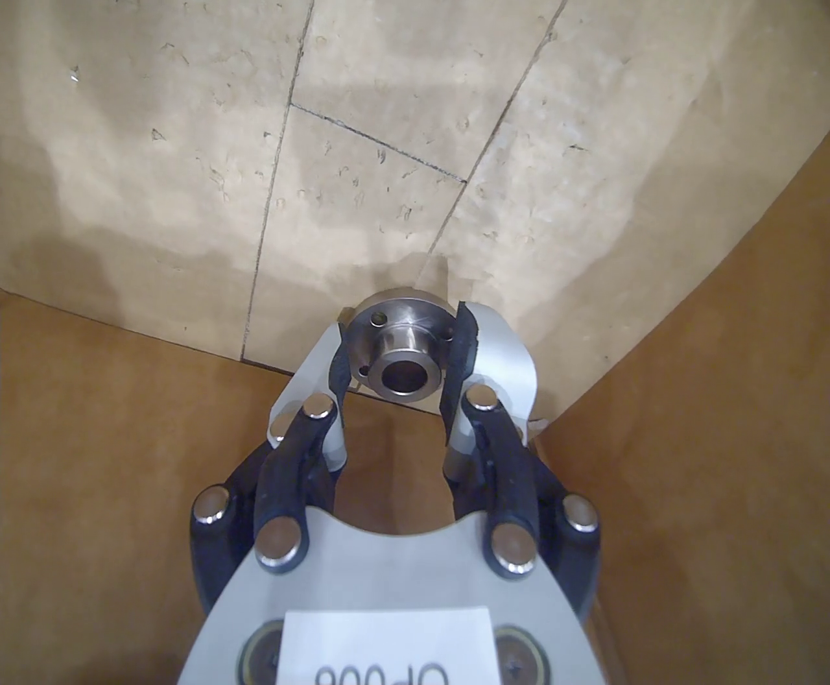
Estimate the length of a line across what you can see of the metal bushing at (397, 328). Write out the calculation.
True size ~ 4.6 cm
Opposite edges: (383, 397), (406, 288)
Apparent size = sqrt((406 - 383)**2 + (397 - 288)**2) = 111 px
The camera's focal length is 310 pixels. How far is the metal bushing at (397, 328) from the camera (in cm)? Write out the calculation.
Distance = focal length * true size / apparent size = 310 * 4.6 / 111 = 12.8 cm
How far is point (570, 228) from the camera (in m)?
0.112
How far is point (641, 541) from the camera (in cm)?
11.6
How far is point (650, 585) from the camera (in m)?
0.108
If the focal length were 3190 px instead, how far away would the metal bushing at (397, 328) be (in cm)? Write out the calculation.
Distance = focal length * true size / apparent size = 3190 * 4.6 / 111 = 132.2 cm
